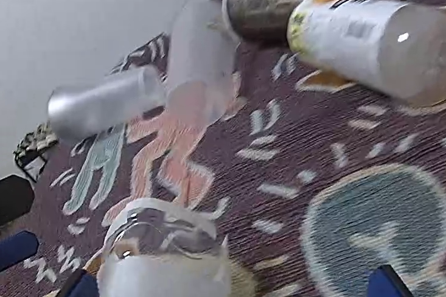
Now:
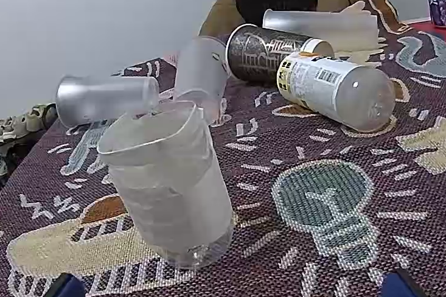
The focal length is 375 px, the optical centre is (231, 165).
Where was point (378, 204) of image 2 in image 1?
out of view
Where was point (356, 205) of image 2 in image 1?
[430, 256]
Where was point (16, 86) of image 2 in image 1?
[47, 87]
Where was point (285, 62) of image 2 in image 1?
[296, 17]
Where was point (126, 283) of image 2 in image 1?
out of view
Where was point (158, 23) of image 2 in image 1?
out of view
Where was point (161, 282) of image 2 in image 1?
out of view
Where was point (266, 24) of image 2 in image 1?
out of view
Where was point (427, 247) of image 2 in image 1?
out of view
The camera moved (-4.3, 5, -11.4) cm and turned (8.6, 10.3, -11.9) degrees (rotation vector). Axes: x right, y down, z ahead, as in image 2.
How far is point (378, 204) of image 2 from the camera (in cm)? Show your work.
Match in image 1: out of view, so can't triangulate
Estimated depth ≈ 26.2 cm
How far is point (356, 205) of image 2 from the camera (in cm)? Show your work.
Match in image 1: (430, 256)
Lens distortion: too large to triangulate
Estimated depth ≈ 26.8 cm
